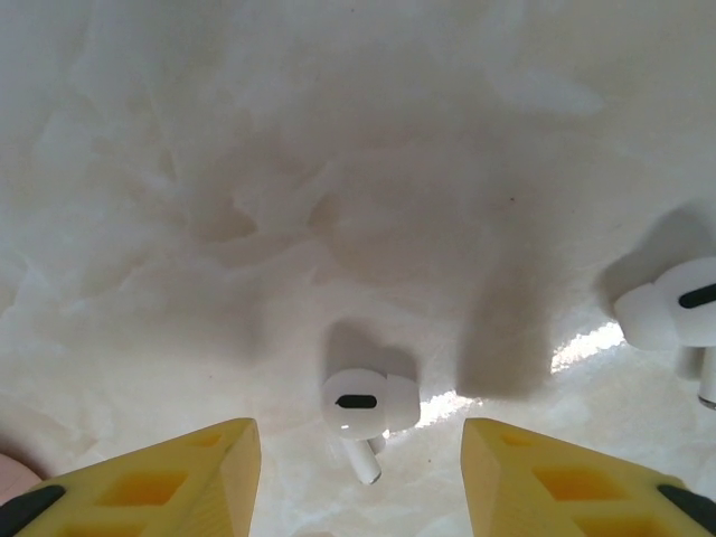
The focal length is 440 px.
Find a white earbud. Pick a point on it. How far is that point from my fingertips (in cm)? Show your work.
Where the fingertips would meet: pixel (361, 439), depth ≈ 9.3 cm
White earbud: pixel (366, 403), depth ≈ 9.3 cm
Ahead = object depth − fingertip depth = 9.3 − 9.3 = 0.0 cm
Right of the fingertips ≈ 0.1 cm
Down from the fingertips ≈ -0.8 cm
Distance = √(ahead² + right² + down²) = √(0.0² + 0.1² + (-0.8)²) = 0.8 cm
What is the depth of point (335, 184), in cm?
8.9
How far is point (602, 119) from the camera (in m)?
0.077
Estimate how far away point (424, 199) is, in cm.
8.7
